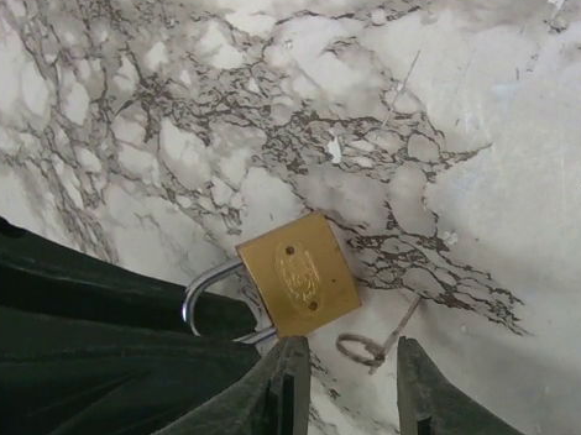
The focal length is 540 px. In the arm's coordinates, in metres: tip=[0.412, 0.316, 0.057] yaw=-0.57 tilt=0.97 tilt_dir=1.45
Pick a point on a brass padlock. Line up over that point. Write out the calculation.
Brass padlock: pixel (293, 262)
Going straight down, the gripper lands at: (418, 333)
Gap right in the picture ≈ -0.037 m
Gap up in the picture ≈ 0.025 m
Picture right, in the arm's axes = (cos(yaw), sin(yaw)) = (cos(-0.57), sin(-0.57)) = (0.842, -0.540)
Picture up, in the arm's axes = (-sin(yaw), cos(yaw)) = (0.540, 0.842)
Move = gap right × picture right + gap up × picture up = -0.037 × (0.842, -0.540) + 0.025 × (0.540, 0.842) = (-0.018, 0.041) m
New position = tip + move = (0.412, 0.316) + (-0.018, 0.041) = (0.394, 0.357) m
Length of the move = √((-0.018)² + 0.041²) = 0.045 m
Lined up already (within 0.02 m)? 0.045 ≥ 0.02, so no
